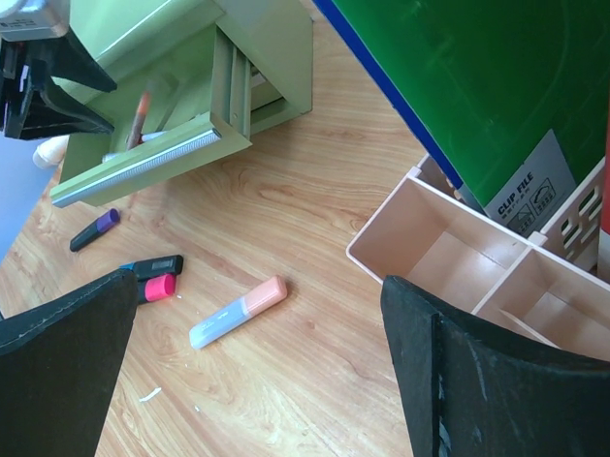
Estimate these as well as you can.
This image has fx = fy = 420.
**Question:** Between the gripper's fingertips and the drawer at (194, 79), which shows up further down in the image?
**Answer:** the gripper's fingertips

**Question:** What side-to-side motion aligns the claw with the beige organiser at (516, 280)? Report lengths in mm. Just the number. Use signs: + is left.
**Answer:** -131

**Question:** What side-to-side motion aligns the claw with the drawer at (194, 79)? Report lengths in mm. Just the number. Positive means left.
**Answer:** 84

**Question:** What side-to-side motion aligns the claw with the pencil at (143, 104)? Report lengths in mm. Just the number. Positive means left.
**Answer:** 143

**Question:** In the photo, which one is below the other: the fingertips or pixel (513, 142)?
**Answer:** the fingertips

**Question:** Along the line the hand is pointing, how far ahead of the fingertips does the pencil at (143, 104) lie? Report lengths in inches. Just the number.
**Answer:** 12.8

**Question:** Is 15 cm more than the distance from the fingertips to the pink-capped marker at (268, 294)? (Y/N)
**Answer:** N

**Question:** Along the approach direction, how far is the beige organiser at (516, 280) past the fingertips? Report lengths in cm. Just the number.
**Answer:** 3.6

